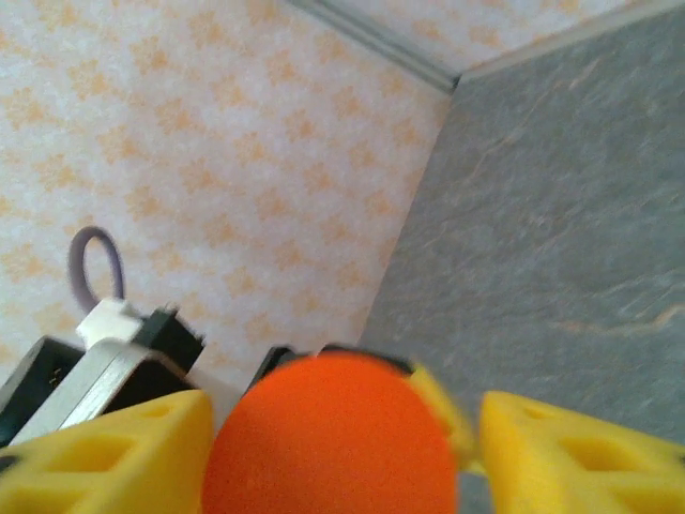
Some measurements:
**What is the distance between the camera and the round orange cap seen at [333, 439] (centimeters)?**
8.1 cm.

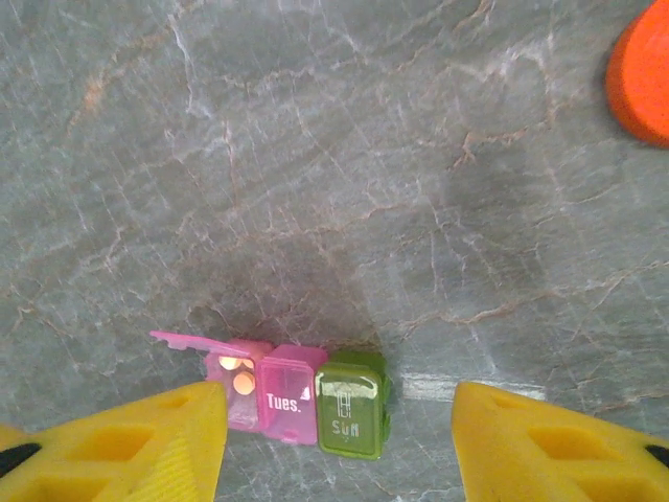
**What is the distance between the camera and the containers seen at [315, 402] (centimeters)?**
17.7 cm.

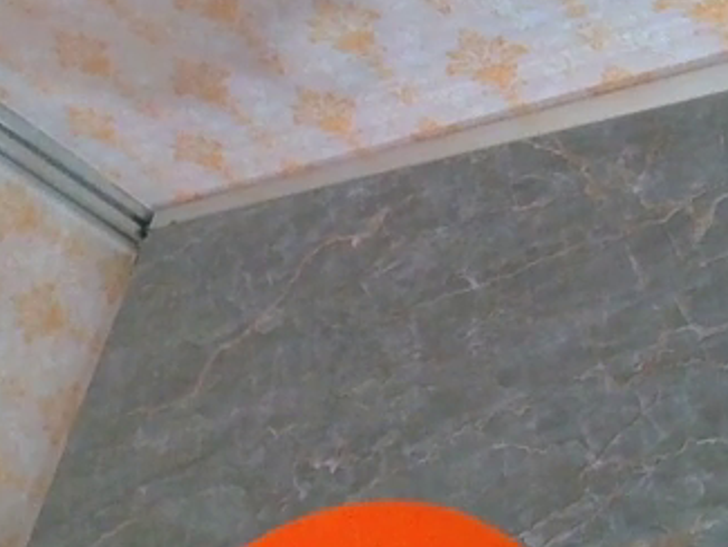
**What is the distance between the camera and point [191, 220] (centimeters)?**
77.3 cm.

